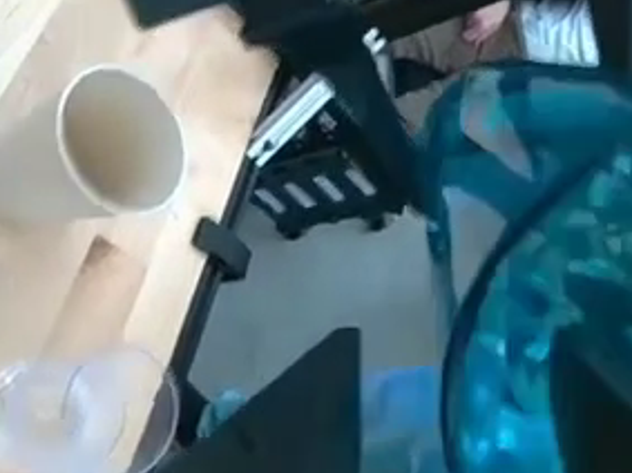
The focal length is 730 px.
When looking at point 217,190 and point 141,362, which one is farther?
point 217,190

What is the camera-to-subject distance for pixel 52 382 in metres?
0.461

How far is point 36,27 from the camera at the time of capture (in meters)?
0.491

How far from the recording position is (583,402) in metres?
0.088

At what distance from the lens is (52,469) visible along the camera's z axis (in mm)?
452

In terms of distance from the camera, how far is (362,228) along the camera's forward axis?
2192 millimetres

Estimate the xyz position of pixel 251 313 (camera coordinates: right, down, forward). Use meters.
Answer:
(-0.150, 0.185, 1.764)

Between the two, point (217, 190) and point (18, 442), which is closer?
point (18, 442)

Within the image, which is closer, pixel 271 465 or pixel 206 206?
pixel 271 465

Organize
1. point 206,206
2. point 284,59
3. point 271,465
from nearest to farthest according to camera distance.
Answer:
point 271,465 → point 206,206 → point 284,59

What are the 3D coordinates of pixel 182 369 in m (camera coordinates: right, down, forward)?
(-0.096, 0.097, 0.542)

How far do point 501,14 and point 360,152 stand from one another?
3.039ft

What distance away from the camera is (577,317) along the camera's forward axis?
0.115m

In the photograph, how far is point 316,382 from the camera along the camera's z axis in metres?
0.085

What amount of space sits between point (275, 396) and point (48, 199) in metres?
0.353

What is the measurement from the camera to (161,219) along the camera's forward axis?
54.8cm

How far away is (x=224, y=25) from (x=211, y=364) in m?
1.116

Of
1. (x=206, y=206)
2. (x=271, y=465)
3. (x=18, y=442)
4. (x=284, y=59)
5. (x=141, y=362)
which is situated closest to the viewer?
(x=271, y=465)

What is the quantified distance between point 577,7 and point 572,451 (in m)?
1.672

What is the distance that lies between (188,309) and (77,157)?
0.473 feet

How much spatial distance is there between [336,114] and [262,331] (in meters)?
1.111

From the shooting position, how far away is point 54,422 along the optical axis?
1.502 ft

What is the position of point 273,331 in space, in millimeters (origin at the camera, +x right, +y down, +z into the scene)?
(-99, 235, 1808)
